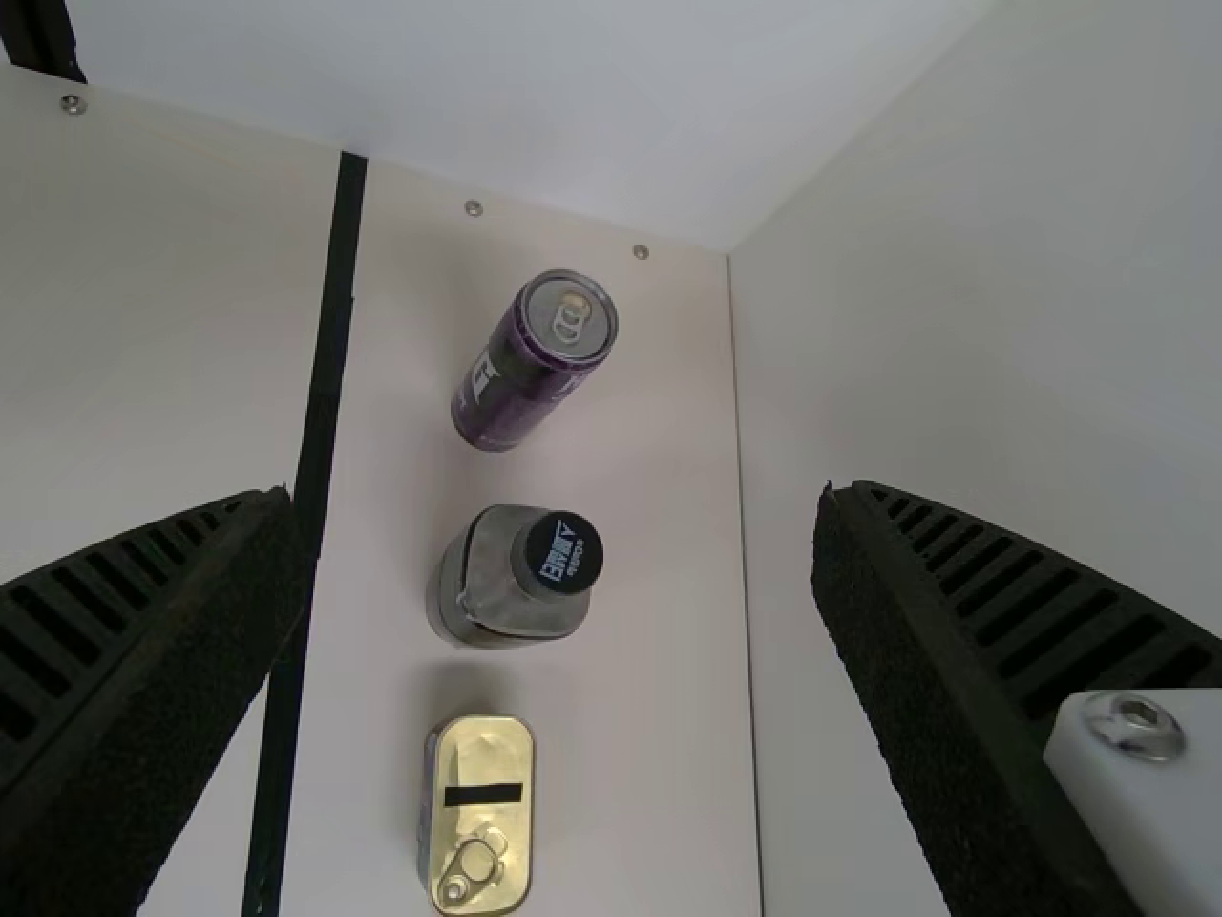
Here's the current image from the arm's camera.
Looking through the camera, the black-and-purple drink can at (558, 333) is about 39 centimetres away.
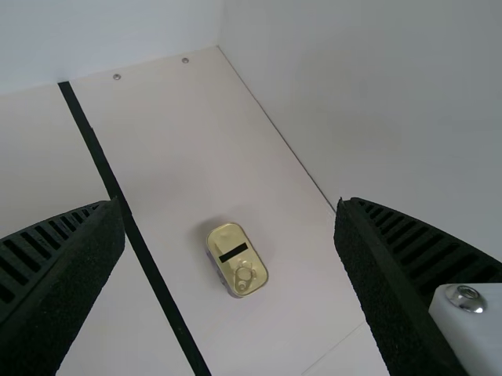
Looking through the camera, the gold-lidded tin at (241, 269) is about 42 centimetres away.
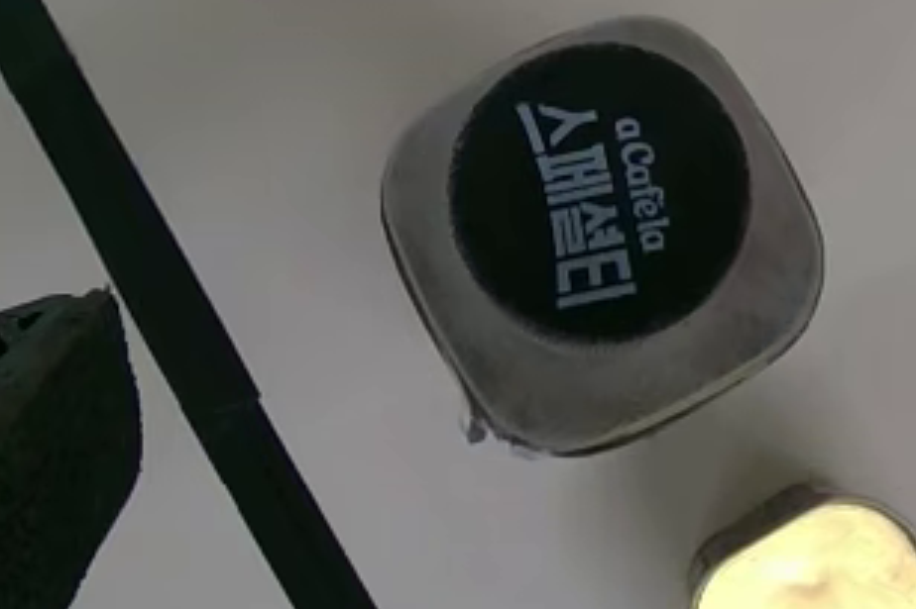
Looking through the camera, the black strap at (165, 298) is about 31 centimetres away.
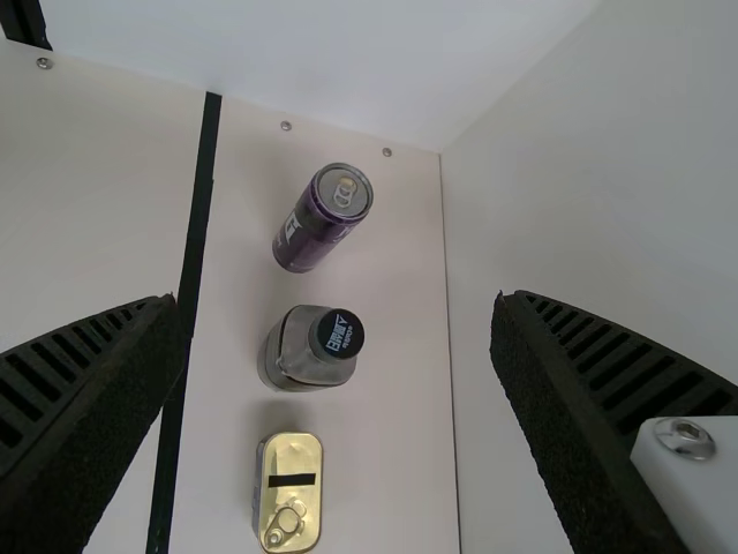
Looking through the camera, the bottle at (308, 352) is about 35 centimetres away.
